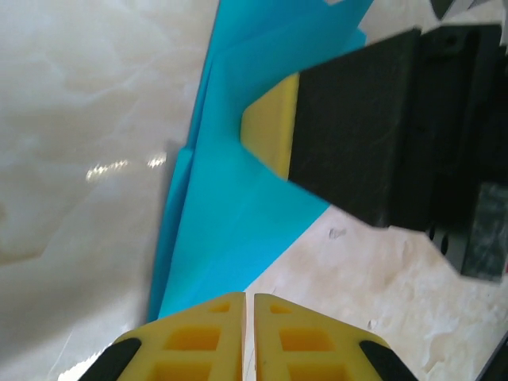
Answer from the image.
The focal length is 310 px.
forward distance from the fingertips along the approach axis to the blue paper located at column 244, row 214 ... 2.0 in.
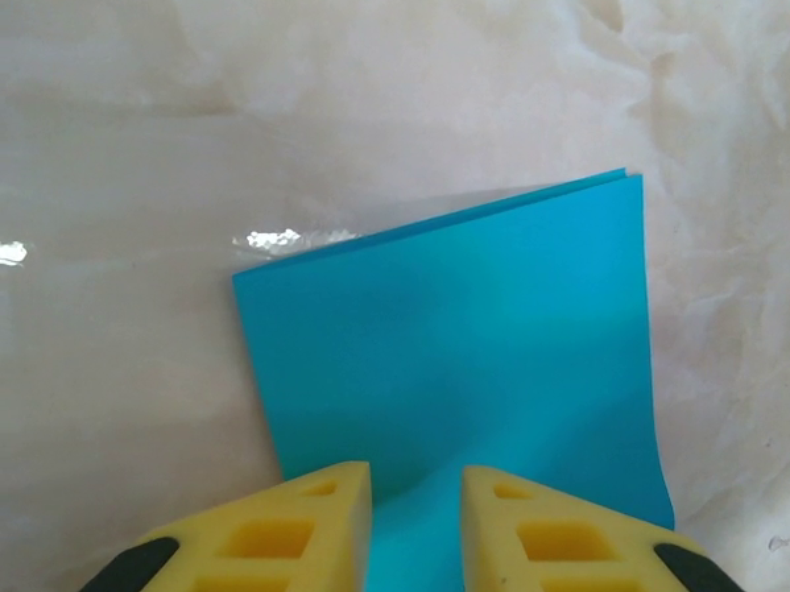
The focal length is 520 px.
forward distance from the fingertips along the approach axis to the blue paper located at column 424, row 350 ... 0.6 in.
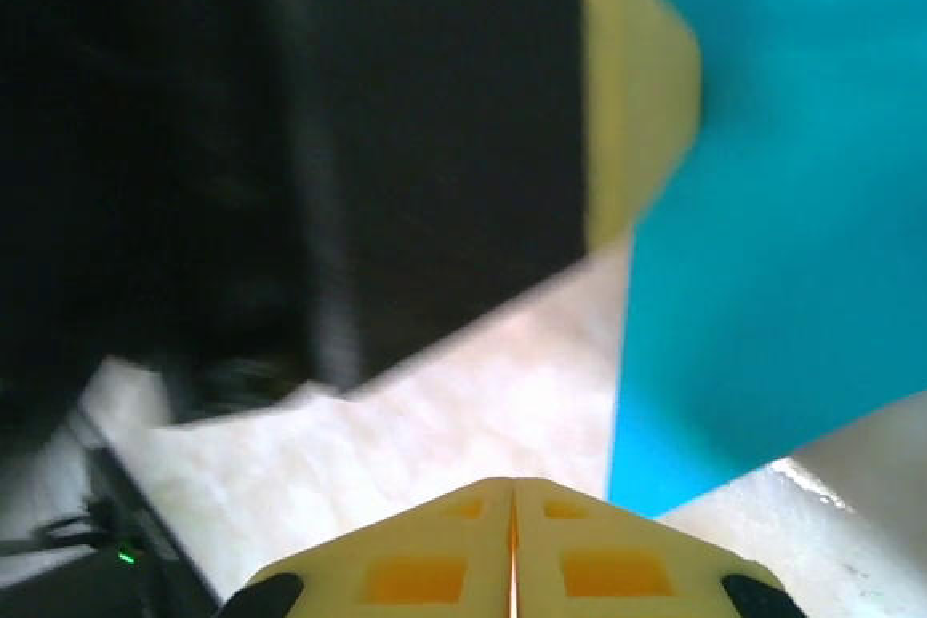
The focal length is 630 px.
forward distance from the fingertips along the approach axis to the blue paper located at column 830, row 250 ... 0.7 in.
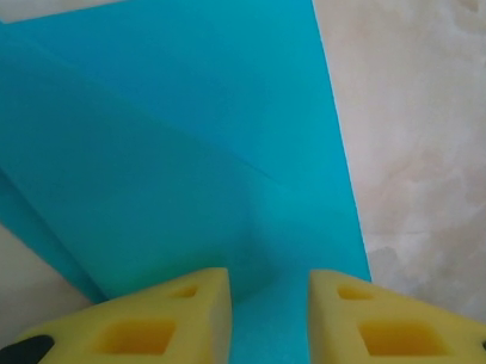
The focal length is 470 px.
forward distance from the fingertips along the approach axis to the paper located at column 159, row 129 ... 0.2 in.
